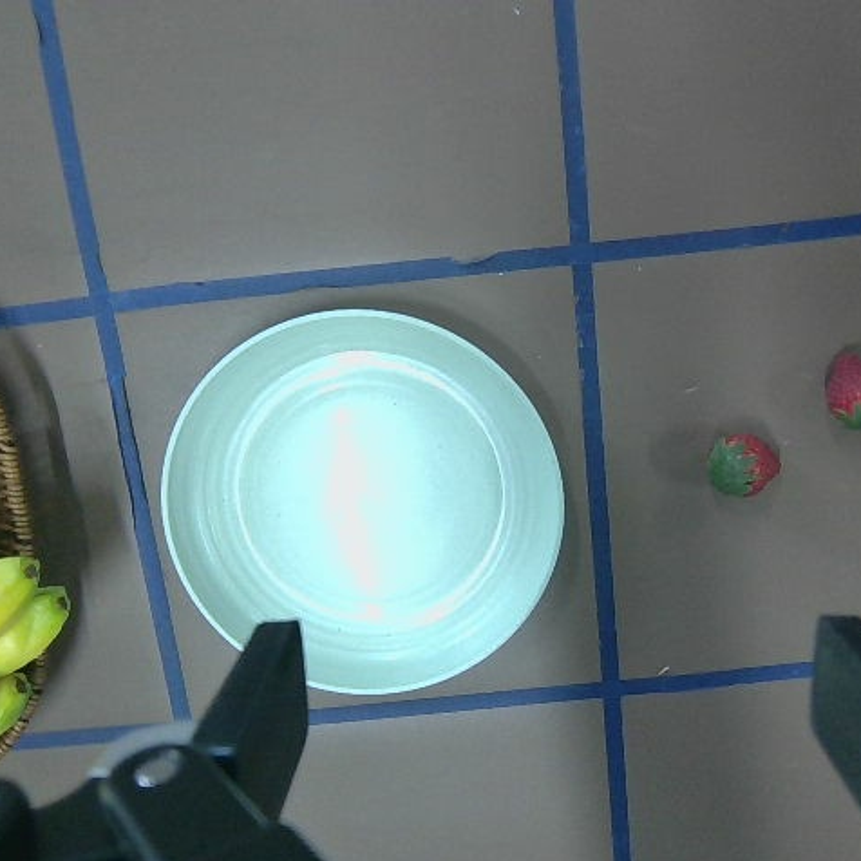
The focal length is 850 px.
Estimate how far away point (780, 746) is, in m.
0.478
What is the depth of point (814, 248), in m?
0.415
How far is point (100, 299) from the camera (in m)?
0.417
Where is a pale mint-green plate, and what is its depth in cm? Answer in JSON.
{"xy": [364, 487], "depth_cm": 43.3}
